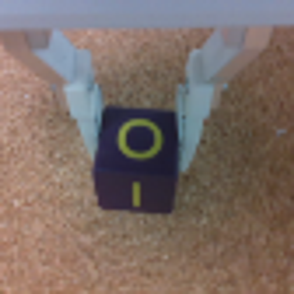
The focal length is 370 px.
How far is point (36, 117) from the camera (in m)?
0.236
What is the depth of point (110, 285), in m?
0.188
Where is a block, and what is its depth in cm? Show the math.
Location: (134, 169)
Endpoints: (96, 161), (176, 161)
Apparent size = 176 - 96 = 80 px
True size ≈ 3.5 cm
Distance = focal length * true size / apparent size = 370 * 3.5 / 80 = 16.2 cm
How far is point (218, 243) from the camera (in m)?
0.196
